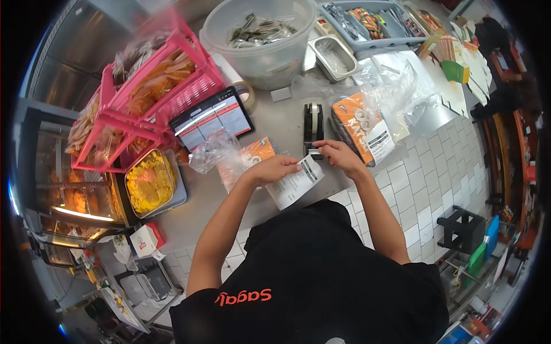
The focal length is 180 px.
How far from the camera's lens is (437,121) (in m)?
0.522

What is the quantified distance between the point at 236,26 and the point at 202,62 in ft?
0.673

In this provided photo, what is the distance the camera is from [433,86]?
44.7cm

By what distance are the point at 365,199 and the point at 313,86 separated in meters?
0.345

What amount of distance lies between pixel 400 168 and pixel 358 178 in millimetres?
1264

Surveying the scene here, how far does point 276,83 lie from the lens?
51.4cm

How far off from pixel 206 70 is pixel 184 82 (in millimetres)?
70

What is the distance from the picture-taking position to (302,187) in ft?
1.475

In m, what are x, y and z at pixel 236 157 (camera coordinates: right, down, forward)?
(-0.118, -0.028, 0.472)

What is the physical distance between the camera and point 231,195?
0.375 meters

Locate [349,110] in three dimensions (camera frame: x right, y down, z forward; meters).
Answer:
(0.179, -0.149, 0.415)

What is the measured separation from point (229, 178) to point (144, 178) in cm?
39.4

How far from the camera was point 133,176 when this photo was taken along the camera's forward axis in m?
0.554

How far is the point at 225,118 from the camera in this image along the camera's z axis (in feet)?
1.670

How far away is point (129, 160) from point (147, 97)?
0.473 meters

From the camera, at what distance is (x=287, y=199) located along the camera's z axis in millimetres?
441

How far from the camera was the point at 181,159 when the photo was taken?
0.593m

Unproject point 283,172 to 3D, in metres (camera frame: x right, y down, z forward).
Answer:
(0.009, 0.009, 0.406)

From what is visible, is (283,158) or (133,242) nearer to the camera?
(283,158)
